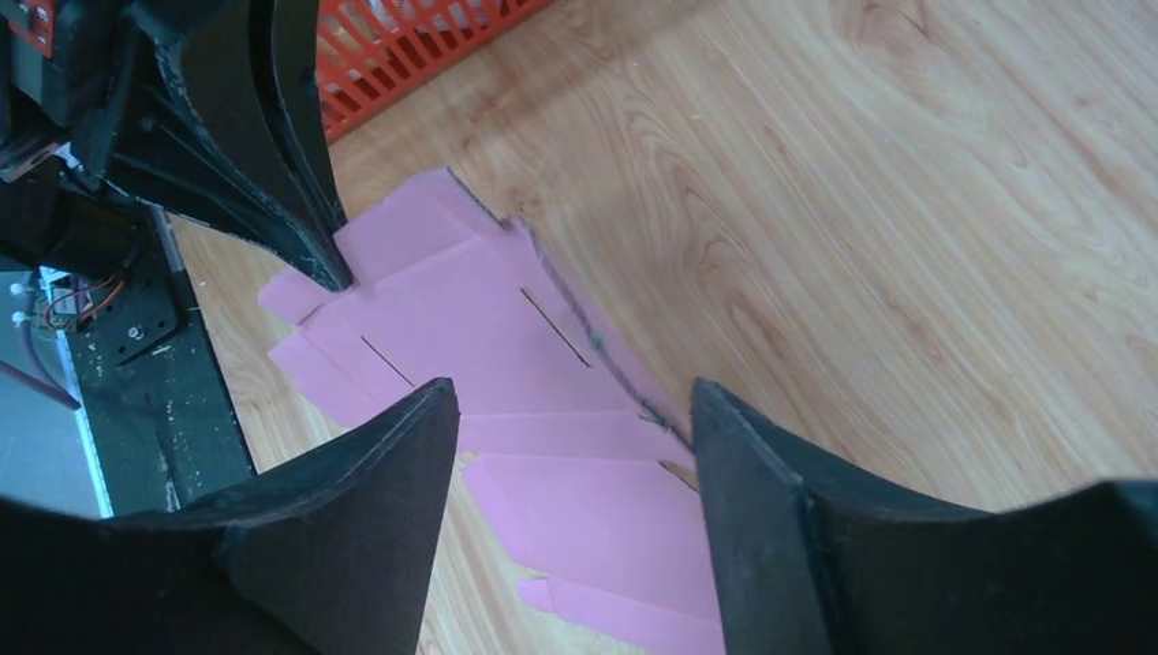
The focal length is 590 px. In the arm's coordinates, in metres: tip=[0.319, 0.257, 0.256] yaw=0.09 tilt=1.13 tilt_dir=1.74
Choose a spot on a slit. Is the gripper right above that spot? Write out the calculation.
Slit: at (529, 296)
Where the gripper would land: (632, 440)
Offset right in the image ≈ -0.012 m
Offset up in the image ≈ 0.033 m
Image right, in the arm's axes = (cos(yaw), sin(yaw)) = (cos(0.09), sin(0.09)) = (0.996, 0.090)
Image up, in the arm's axes = (-sin(yaw), cos(yaw)) = (-0.090, 0.996)
Move = offset right · image right + offset up · image up = -0.012 · (0.996, 0.090) + 0.033 · (-0.090, 0.996) = (-0.015, 0.032) m
Target = tip + move = (0.319, 0.257) + (-0.015, 0.032) = (0.304, 0.289) m
Length of the move = √((-0.015)² + 0.032²) = 0.035 m
Lined up (within 0.02 m)? 0.035 ≥ 0.02, so no
